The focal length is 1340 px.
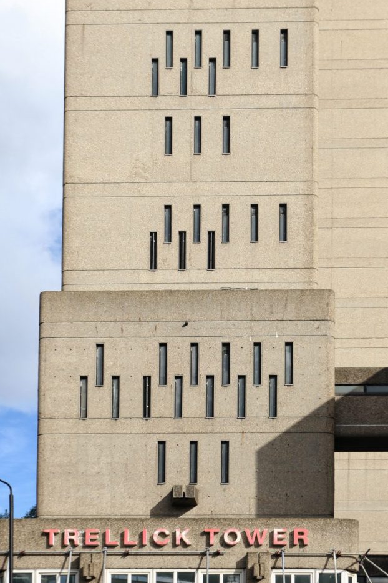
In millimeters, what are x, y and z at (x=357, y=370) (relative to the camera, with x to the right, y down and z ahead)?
(7411, 3557, 60398)

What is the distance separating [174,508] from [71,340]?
8735 millimetres

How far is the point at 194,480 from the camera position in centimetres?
5666

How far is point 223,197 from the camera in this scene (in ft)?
203

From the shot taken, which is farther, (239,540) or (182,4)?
(182,4)

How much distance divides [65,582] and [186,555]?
4.89m

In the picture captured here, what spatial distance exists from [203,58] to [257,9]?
138 inches

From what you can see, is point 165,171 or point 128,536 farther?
point 165,171

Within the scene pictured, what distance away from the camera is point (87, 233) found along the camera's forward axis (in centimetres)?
6154

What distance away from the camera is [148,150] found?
6245cm

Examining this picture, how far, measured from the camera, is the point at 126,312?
59.0m

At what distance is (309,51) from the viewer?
6294 cm

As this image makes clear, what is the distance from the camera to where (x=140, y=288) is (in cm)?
6113

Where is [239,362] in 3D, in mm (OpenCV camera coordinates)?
(1975, 3105, 58273)

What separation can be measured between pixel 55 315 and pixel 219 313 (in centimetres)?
727

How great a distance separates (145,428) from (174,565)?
7.21 metres

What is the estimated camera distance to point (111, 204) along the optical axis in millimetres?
61879

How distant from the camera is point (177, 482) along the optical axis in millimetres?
56474

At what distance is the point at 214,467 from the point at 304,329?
23.8 feet

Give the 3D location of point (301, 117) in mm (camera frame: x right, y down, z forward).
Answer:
(5023, -8124, 62484)
